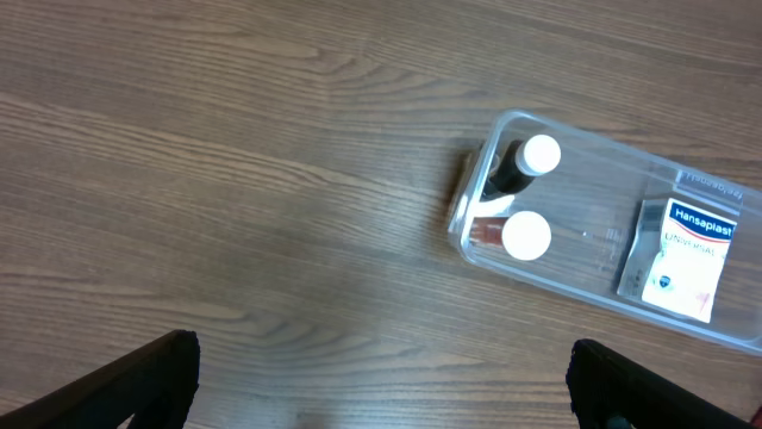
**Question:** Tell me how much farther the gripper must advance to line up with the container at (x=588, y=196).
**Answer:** 12.5 inches.

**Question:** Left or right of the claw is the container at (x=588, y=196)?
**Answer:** Right.

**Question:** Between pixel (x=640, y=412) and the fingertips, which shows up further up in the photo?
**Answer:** The fingertips.

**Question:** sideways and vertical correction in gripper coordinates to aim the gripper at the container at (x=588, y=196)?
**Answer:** Right by 8.9 inches; down by 3.7 inches.

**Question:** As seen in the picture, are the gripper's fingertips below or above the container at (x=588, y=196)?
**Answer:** Below.

